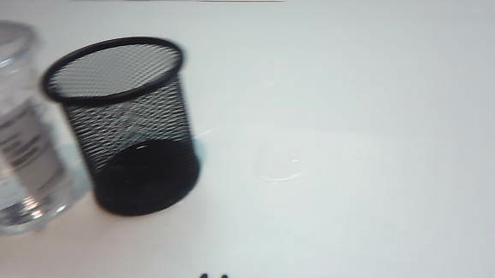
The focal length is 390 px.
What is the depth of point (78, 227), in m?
0.28
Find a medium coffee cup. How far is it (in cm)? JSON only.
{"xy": [7, 141], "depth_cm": 24.7}
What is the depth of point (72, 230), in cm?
27.6
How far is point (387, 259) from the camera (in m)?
0.24
